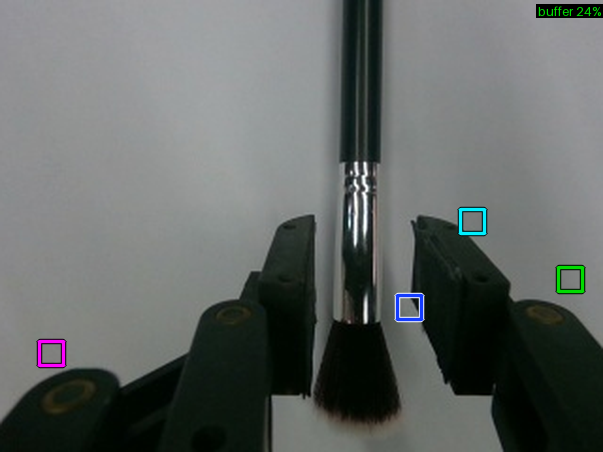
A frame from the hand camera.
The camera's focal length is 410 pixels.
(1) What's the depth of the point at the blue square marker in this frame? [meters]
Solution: 0.120 m
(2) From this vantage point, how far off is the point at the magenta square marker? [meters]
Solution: 0.123 m
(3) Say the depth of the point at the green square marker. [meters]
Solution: 0.118 m
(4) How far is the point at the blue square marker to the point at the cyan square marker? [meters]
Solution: 0.032 m
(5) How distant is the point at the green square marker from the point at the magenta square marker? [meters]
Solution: 0.155 m
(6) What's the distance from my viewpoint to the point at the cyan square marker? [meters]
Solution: 0.119 m
